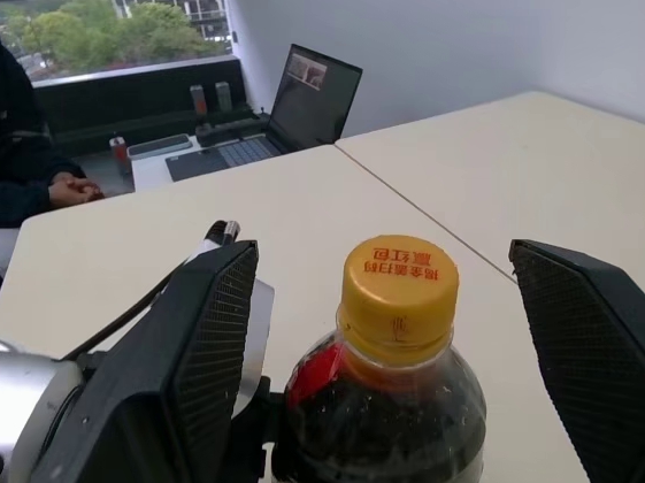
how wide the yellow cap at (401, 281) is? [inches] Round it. 1
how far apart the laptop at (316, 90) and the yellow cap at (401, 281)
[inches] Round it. 35
